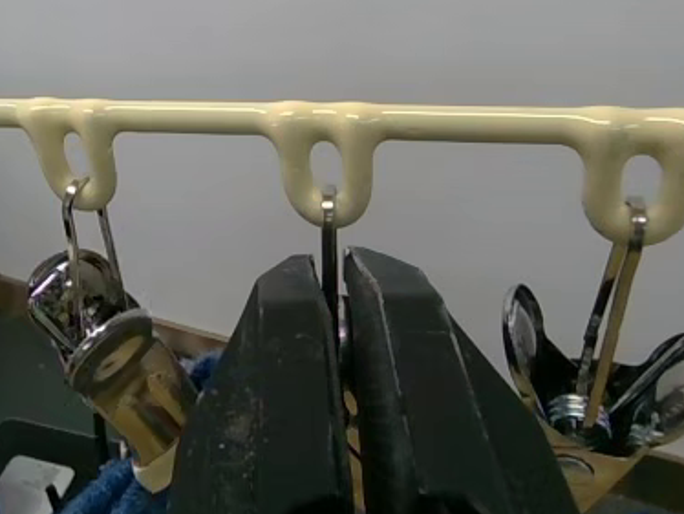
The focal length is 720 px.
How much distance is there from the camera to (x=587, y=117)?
0.12 m

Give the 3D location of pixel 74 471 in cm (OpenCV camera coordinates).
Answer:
(-36.9, 29.3, 97.7)

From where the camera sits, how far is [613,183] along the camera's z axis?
0.12 meters

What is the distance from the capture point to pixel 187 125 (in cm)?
13.0

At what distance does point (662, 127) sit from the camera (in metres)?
0.12

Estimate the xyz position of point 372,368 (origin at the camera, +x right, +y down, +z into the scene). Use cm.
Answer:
(0.3, 1.2, 7.9)

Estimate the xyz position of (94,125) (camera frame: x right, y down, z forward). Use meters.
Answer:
(-0.046, -0.024, 0.128)

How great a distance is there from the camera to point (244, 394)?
7.0cm

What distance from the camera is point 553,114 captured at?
0.380 feet

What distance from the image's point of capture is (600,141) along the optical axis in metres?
0.12

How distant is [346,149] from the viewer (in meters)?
0.12

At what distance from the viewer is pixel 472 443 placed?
0.219 feet
